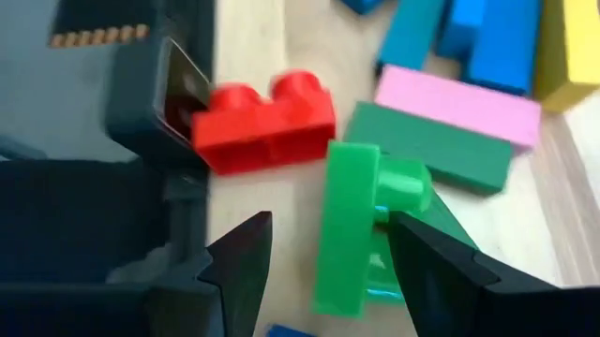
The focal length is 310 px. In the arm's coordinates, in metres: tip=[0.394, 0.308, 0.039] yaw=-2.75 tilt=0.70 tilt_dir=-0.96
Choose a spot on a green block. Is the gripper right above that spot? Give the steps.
Green block: at (352, 229)
Going straight down, the gripper lands at: (330, 221)
Gap right in the image ≈ 0.008 m
Gap up in the image ≈ -0.003 m
Image right, in the arm's axes = (cos(yaw), sin(yaw)) = (cos(-2.75), sin(-2.75)) = (-0.924, -0.382)
Image up, in the arm's axes = (-sin(yaw), cos(yaw)) = (0.382, -0.924)
Move = gap right * image right + gap up * image up = 0.008 * (-0.924, -0.382) + (-0.003) * (0.382, -0.924) = (-0.009, 0.000) m
New position = tip + move = (0.394, 0.308) + (-0.009, 0.000) = (0.385, 0.308) m
Distance to move = sqrt((-0.009)^2 + 0.000^2) = 0.009 m
Lined up (within 0.02 m)? 0.009 < 0.02, so yes
